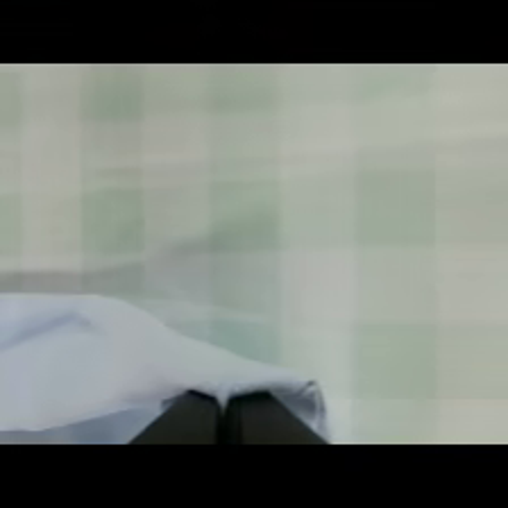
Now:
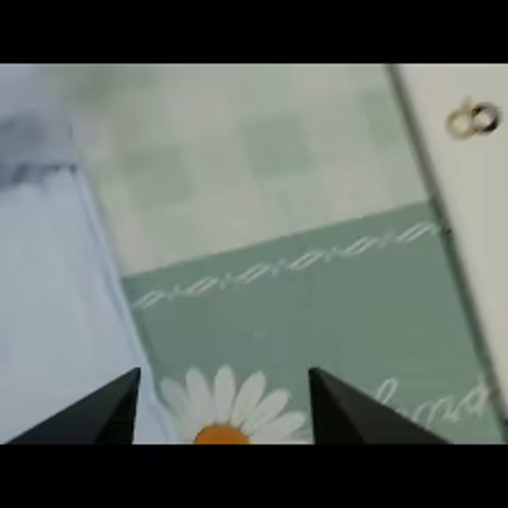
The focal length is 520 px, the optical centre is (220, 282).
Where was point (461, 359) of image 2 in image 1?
out of view
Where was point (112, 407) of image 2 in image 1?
on the gripper
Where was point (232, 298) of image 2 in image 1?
out of view
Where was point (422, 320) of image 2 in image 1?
out of view
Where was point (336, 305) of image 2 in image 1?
out of view
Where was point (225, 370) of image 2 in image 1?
out of view
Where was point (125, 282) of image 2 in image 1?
out of view
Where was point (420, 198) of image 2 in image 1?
out of view
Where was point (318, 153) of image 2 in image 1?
out of view
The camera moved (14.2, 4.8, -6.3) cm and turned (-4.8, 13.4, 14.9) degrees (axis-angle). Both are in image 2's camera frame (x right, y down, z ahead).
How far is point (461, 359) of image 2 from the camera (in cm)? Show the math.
Same point in image 1: out of view, so can't triangulate
Depth ≈ 34.8 cm
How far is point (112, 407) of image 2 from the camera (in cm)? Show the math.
Same point in image 1: it moves with the camera, so can't triangulate
Depth ≈ 15.7 cm
